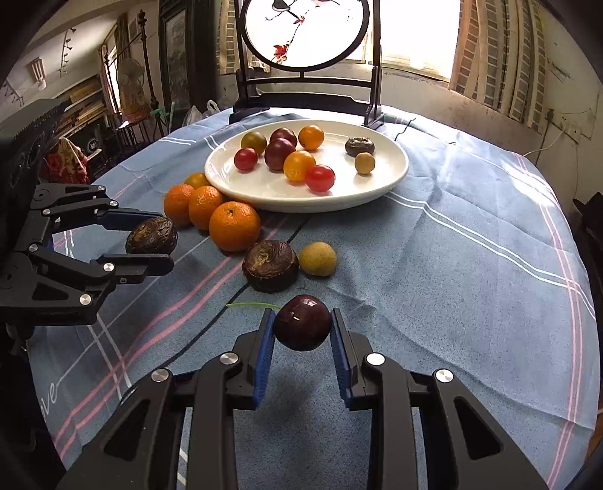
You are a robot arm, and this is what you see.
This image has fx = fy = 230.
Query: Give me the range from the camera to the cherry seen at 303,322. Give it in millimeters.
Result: 105 millimeters
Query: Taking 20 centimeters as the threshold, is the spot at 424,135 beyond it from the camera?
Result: yes
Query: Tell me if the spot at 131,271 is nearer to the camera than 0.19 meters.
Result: yes
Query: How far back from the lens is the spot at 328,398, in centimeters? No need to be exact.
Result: 12 centimeters
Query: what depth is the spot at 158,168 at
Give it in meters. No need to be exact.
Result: 0.31 meters
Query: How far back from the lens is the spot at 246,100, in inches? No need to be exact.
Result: 20 inches
